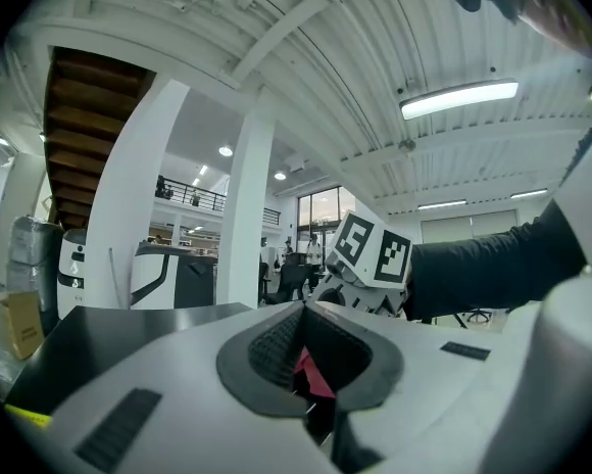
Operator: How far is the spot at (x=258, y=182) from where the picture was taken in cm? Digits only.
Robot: 109.2
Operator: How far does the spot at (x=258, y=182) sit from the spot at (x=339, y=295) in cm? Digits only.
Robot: 107.0
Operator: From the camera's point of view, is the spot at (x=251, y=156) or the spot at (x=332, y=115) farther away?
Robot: spot at (x=332, y=115)
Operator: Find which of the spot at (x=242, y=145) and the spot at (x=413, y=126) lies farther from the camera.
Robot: spot at (x=413, y=126)
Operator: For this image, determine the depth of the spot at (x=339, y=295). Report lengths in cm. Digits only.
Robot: 20.0
